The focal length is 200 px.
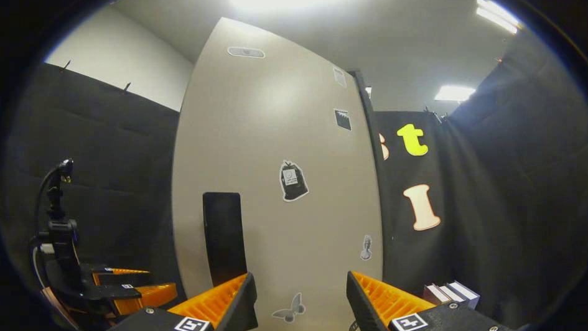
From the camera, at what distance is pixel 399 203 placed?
3.163ft

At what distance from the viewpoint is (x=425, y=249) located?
0.762 m

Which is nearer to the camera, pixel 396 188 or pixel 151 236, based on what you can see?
pixel 151 236

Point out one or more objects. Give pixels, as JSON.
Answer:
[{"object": "black handle", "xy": [223, 231]}]

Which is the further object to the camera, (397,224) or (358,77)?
(397,224)

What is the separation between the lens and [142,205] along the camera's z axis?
0.771m

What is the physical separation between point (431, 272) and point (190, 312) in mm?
1103

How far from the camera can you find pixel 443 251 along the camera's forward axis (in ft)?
2.349

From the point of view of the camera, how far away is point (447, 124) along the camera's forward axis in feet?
3.477

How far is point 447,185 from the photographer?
90.4 centimetres

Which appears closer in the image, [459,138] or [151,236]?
[151,236]

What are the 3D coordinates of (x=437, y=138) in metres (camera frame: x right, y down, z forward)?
(0.978, -0.243, 1.105)

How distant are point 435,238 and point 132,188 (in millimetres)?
1601

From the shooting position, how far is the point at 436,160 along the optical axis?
3.354 feet

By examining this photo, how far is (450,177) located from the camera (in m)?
0.909

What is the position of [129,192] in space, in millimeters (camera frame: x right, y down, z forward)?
(-839, 124, 742)

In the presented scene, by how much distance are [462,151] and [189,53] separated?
9.573 ft

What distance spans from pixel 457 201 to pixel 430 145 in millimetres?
476
